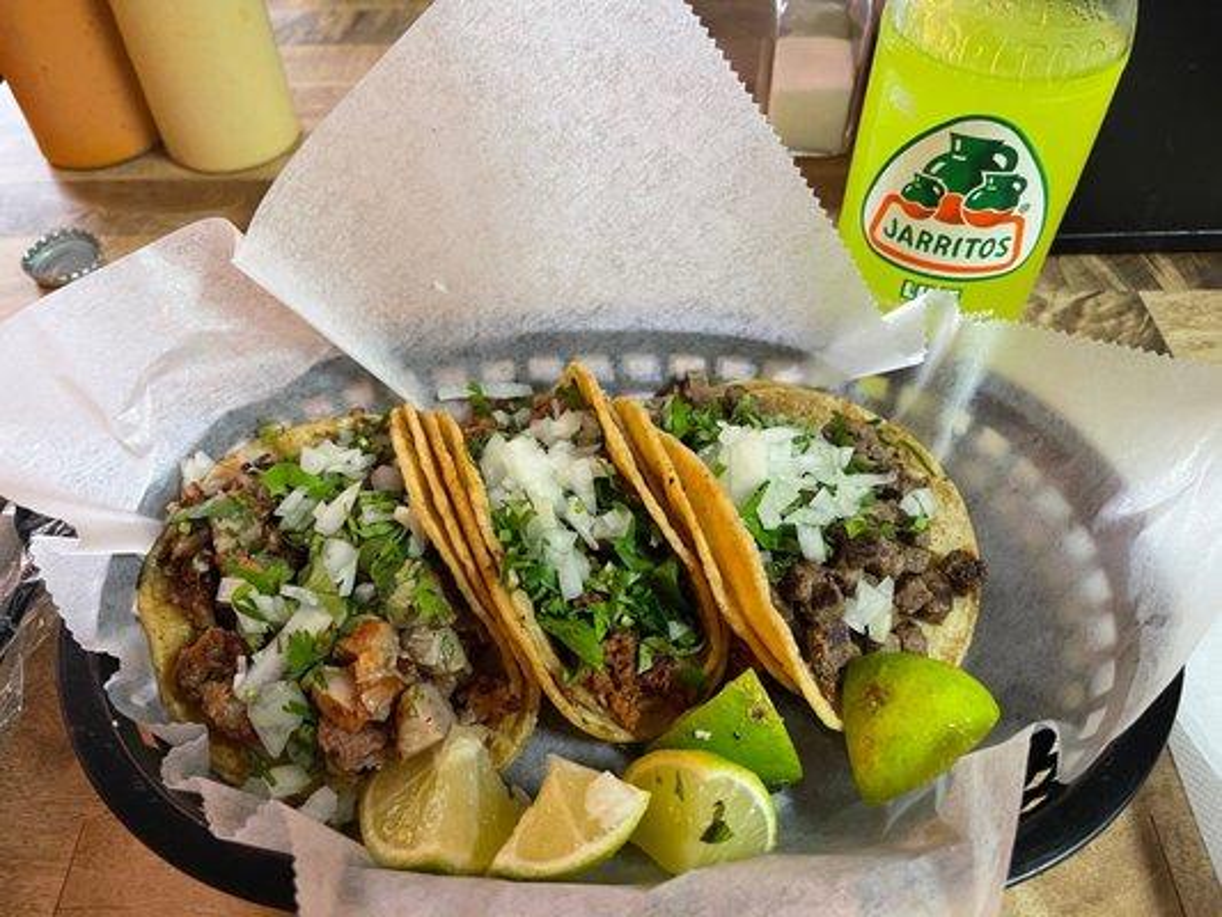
(1) Which object has the greater depth, the lime wedge at <439, 808> or the metal bottle cap at <63, 257>?
Solution: the metal bottle cap
(2) depth from camera for the taco at <322, 615>
A rough figure will do.
Solution: around 0.45 m
(3) From the camera, how far is the spot at pixel <936, 56>? A rough figure will do.
Solution: around 0.48 m
(4) Taking depth into account, what's the distance between the taco at <322, 615> and the metal bottle cap at <63, 257>? A rough figure will do.
Solution: around 0.26 m
(5) What's the depth of the spot at pixel <948, 571> in this frame? A rough figure will do.
Solution: around 0.48 m
